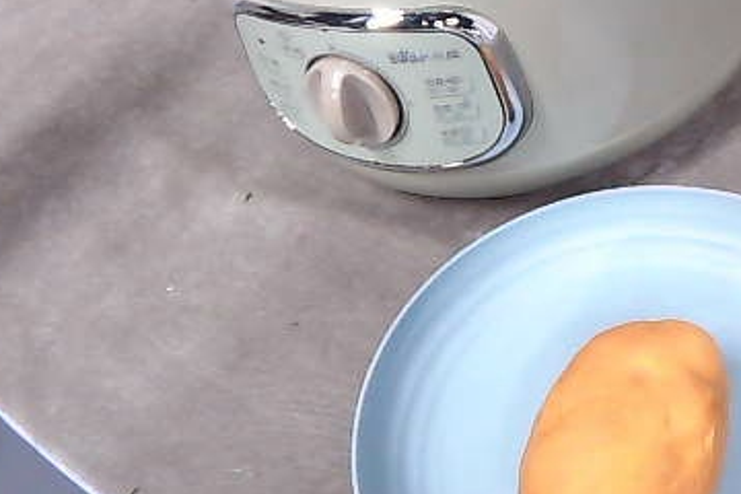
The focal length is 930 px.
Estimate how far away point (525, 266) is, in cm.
37.8
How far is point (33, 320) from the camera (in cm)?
45.9
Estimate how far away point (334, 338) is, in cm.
40.4
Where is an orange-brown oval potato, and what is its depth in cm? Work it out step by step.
Pixel: (628, 433)
Endpoints: (533, 425), (715, 486)
Span in pixels = √((715 - 533)² + (486 - 425)²) = 192 px
Physical span ≈ 5.9 cm
Depth = focal length · physical span / span in pixels = 930 · 5.9 / 192 = 28.6 cm
